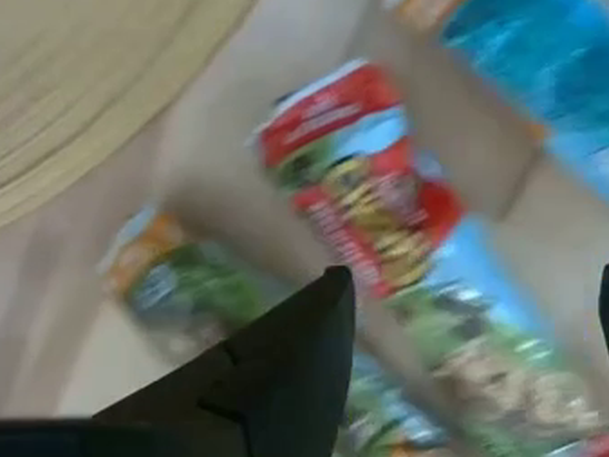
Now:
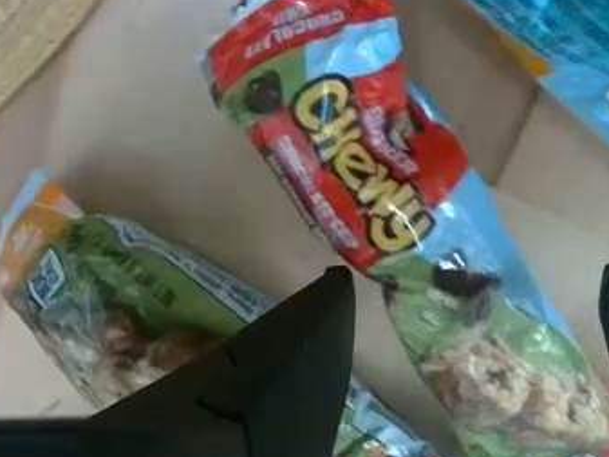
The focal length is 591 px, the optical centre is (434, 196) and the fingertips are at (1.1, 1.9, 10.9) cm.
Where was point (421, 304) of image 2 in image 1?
[431, 325]
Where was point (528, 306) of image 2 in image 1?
[519, 322]
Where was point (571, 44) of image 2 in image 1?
[567, 119]
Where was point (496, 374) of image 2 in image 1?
[492, 378]
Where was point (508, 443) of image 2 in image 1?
[507, 434]
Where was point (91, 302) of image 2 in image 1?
[189, 307]
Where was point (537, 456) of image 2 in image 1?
[532, 444]
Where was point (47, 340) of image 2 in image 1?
[152, 335]
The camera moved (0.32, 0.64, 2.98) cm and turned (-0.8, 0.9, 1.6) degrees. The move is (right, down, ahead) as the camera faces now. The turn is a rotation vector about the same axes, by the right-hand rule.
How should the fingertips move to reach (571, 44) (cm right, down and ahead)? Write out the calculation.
Same point in image 1: (567, 119)
Lens distortion: small
Corrected for the turn = (567, 119) rotated by (0.8, -0.9, -1.6) degrees = (555, 107)
Disparity in y = 107 - 44 = 63 px
Pixels from centre = 107 - 196 = -89 px
Depth = (focal length * move down - pixels from centre * move ahead) / disparity = (591 * 0.64 - (-89) * 2.98) / 63 = (378.24 - (-265.22)) / 63 = 643.46 / 63 = 10.2 cm
Right of the camera = (x - centre x) * depth / focal length = (571 - 434) * 10.2 / 591 = 2.4 cm
Down from the camera = (y - centre y) * depth / focal length = (44 - 196) * 10.2 / 591 = -2.6 cm
From the fingertips = (right, down, depth) - fingertips = (2.4, -2.6, 10.2) - (1.1, 1.9, 10.9) = (1.3, -4.5, -0.7) cm
Is that point where the fingertips would close? no
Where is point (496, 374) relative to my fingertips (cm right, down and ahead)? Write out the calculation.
Same point in image 1: (492, 378)
Lens distortion: small
Corrected for the turn = (492, 378) rotated by (0.8, -0.9, -1.6) degrees = (487, 367)
Disparity in x = 487 - 496 = -9 px, too small to triangulate
Depth by eye: about 11.7 cm
Right of the camera = (x - centre x) * depth / focal length = (496 - 434) * 11.7 / 591 = 1.2 cm
Down from the camera = (y - centre y) * depth / focal length = (374 - 196) * 11.7 / 591 = 3.5 cm
From the fingertips = (right, down, depth) - fingertips = (1.2, 3.5, 11.7) - (1.1, 1.9, 10.9) = (0.1, 1.6, 0.8) cm
Is that point where the fingertips would close? no
